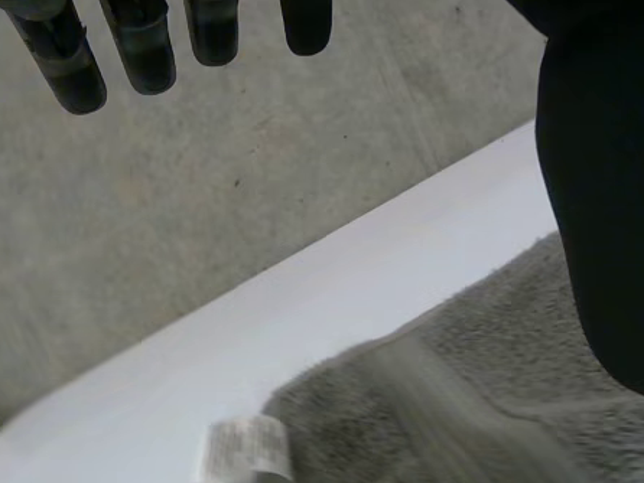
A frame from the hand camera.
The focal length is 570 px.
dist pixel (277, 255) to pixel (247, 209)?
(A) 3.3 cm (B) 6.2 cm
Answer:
B
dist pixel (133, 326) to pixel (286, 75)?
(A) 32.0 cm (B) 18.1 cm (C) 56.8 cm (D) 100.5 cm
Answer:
A
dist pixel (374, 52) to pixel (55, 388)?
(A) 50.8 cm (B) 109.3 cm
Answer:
A
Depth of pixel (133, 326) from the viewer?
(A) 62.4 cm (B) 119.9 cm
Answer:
A
